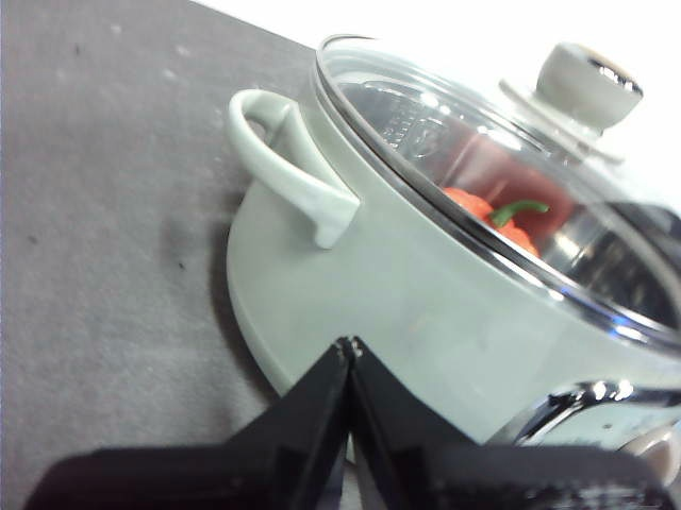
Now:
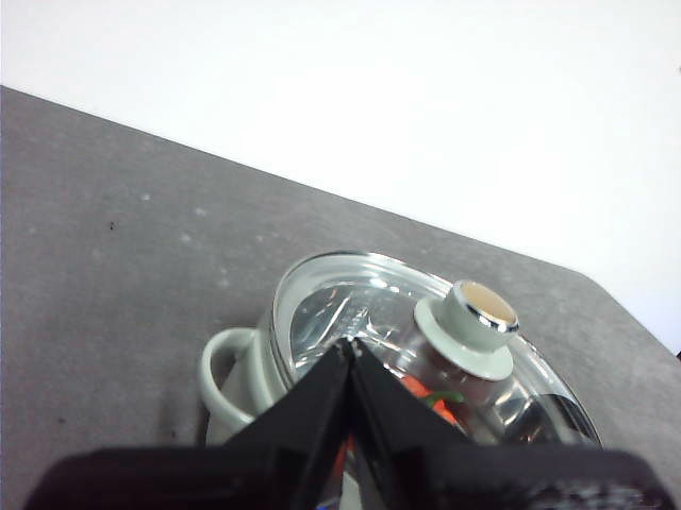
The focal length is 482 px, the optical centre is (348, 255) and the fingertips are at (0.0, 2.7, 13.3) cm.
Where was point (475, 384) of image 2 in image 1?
[575, 172]
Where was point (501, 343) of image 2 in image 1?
[623, 114]
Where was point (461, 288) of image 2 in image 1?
[569, 46]
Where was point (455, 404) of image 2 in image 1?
[535, 215]
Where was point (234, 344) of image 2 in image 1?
[265, 114]
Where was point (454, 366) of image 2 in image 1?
[557, 144]
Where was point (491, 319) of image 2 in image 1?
[618, 73]
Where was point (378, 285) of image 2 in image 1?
[427, 102]
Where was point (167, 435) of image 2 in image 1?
[173, 265]
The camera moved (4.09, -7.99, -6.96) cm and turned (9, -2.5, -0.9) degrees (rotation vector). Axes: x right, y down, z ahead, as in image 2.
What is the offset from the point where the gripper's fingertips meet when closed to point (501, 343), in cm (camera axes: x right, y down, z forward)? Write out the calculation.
Match in image 1: (623, 114)
Lens distortion: small
Without the rotation = (623, 114) rotated by (-9, 2.5, 0.9) degrees = (644, 195)
Shift in y = 195 - 343 = -148 px
Pixels from centre = 195 - 255 = -60 px
Depth = (focal length * move down - pixels from centre * move ahead) / shift = (482 * (-7.99) - (-60) * (-6.96)) / (-148) = (-3851.18 - 417.6) / (-148) = -4268.78 / (-148) = 28.8 cm
Right of the camera = (x - centre x) * depth / focal length = (501 - 348) * 28.8 / 482 = 9.1 cm
Down from the camera = (y - centre y) * depth / focal length = (343 - 255) * 28.8 / 482 = 5.3 cm
Offset = (right, down, depth) - fingertips = (9.1, 5.3, 28.8) - (0.0, 2.7, 13.3) = (9.1, 2.6, 15.5) cm
Is that point where the fingertips would close? no
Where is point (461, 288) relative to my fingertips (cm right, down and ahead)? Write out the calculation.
Match in image 1: (569, 46)
Lens distortion: small
Without the rotation = (569, 46) rotated by (-9, 2.5, 0.9) degrees = (585, 131)
Shift in y = 131 - 288 = -157 px
Pixels from centre = 131 - 255 = -124 px
Depth = (focal length * move down - pixels from centre * move ahead) / shift = (482 * (-7.99) - (-124) * (-6.96)) / (-157) = (-3851.18 - 863.04) / (-157) = -4714.22 / (-157) = 30.0 cm
Right of the camera = (x - centre x) * depth / focal length = (461 - 348) * 30.0 / 482 = 7.0 cm
Down from the camera = (y - centre y) * depth / focal length = (288 - 255) * 30.0 / 482 = 2.1 cm
Offset = (right, down, depth) - fingertips = (7.0, 2.1, 30.0) - (0.0, 2.7, 13.3) = (7.0, -0.6, 16.7) cm
Is that point where the fingertips would close? no
